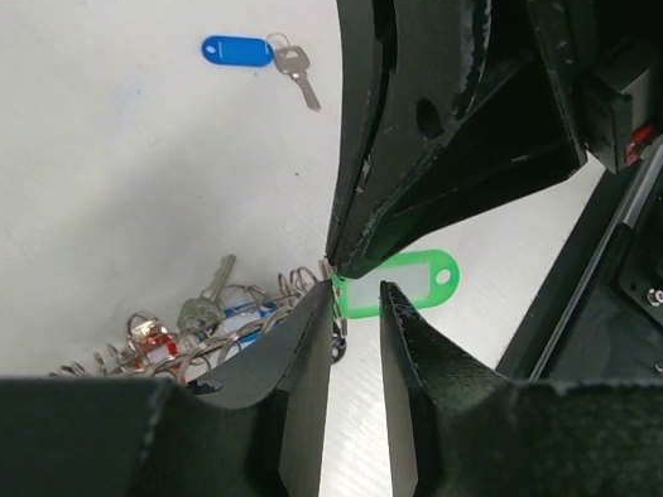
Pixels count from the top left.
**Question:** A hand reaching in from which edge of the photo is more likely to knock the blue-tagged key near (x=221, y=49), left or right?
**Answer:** left

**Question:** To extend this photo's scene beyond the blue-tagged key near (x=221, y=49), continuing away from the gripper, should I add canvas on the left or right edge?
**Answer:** left

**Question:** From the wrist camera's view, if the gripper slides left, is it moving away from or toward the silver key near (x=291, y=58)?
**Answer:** toward

